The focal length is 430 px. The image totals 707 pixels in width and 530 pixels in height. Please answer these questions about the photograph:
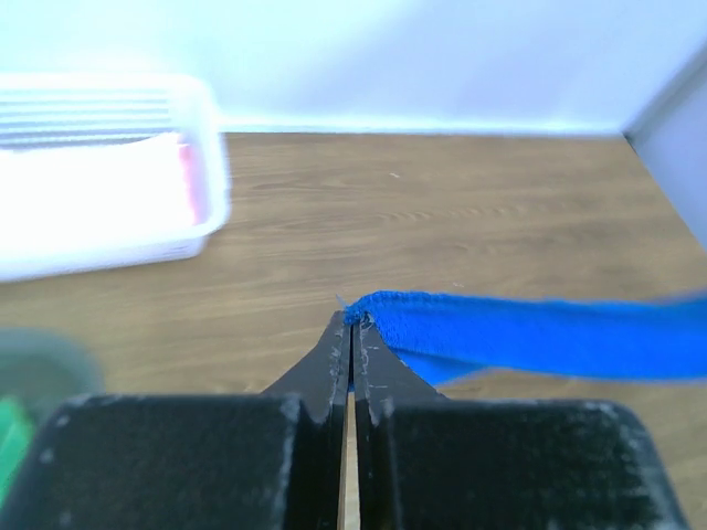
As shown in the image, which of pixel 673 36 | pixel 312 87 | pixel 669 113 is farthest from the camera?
pixel 669 113

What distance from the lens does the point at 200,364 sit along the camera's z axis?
19.11 inches

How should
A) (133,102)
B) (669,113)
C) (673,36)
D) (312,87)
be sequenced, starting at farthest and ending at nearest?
(669,113), (673,36), (312,87), (133,102)

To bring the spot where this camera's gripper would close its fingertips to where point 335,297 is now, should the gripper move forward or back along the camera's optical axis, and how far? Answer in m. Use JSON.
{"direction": "forward", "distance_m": 0.411}

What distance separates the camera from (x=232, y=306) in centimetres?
52.8

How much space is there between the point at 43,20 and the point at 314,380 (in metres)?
0.63

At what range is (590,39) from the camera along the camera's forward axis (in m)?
0.69

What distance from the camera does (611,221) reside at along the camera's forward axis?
723 mm

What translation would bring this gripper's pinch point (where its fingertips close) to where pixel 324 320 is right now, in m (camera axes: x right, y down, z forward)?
(-0.036, 0.055, 0.391)

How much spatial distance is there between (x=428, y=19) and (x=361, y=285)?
0.38 m

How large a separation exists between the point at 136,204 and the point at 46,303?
5.86 inches

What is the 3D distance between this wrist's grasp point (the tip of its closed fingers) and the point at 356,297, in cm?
41.7

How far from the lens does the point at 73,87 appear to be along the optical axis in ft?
1.72

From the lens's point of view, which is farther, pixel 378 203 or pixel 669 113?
pixel 669 113

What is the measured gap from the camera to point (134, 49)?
55.5cm

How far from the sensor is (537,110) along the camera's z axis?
0.80 m

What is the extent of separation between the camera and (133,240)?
18.39 inches

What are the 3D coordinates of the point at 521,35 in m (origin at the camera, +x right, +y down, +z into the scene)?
(0.259, -0.348, 0.657)

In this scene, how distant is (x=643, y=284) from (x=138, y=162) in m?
0.76

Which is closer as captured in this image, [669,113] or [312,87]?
[312,87]

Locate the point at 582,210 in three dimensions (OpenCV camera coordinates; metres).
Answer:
(0.387, -0.088, 0.722)

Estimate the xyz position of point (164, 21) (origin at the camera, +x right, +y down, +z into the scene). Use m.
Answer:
(-0.236, -0.299, 0.533)

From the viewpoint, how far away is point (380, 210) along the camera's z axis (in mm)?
644

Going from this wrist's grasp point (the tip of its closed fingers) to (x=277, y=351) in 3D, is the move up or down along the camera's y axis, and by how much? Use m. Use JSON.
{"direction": "down", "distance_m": 0.088}

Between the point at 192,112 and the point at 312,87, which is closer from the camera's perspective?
the point at 192,112

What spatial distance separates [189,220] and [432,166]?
0.39 m

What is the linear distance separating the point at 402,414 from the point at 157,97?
63.2cm
